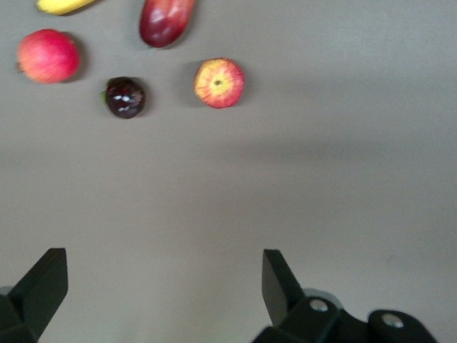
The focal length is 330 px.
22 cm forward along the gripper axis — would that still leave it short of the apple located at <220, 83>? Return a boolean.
true

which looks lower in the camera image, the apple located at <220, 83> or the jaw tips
the jaw tips

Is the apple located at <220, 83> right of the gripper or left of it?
right

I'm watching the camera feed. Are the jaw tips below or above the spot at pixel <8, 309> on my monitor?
above

